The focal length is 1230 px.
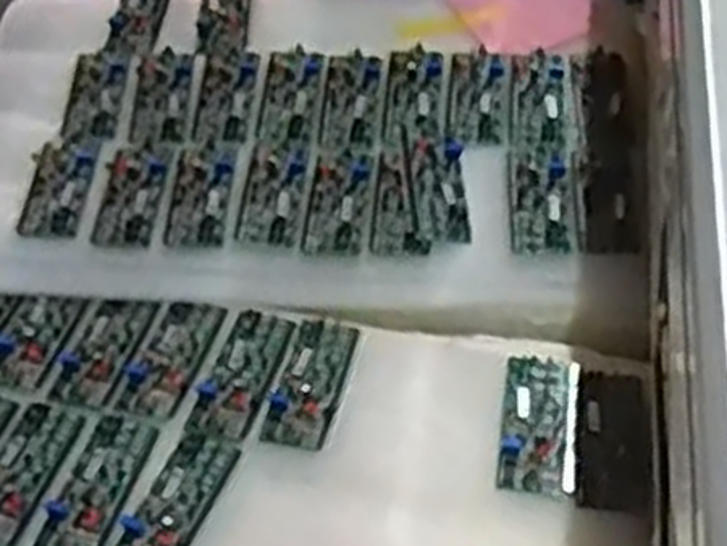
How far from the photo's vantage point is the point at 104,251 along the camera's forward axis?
722mm

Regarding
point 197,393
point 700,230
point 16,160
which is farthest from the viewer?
point 16,160

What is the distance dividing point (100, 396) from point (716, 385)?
383 millimetres

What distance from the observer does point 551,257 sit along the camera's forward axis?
2.270 ft

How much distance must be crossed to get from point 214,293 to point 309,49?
0.201m

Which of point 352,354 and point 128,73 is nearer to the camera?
point 352,354

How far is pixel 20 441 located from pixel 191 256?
0.143 meters

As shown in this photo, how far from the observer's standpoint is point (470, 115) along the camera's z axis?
0.773m

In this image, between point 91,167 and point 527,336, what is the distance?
0.939 feet

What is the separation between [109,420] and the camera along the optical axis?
2.149 feet

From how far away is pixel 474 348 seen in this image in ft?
2.260

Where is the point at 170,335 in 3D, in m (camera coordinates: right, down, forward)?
(-0.108, 0.035, 0.693)

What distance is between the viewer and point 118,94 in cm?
80.8

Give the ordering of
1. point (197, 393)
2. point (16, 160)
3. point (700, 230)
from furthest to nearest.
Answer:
point (16, 160) > point (197, 393) > point (700, 230)

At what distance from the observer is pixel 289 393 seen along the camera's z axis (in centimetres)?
65.9

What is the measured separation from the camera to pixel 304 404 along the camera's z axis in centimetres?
65.4

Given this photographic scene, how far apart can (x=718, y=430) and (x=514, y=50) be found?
0.486m

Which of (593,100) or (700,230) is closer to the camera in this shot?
(700,230)

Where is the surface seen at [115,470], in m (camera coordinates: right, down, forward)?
(-0.127, 0.102, 0.636)

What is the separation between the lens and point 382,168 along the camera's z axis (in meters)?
0.748

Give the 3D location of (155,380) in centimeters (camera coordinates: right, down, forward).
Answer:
(-11.2, 5.8, 67.0)

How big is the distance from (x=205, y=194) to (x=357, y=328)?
5.06 inches
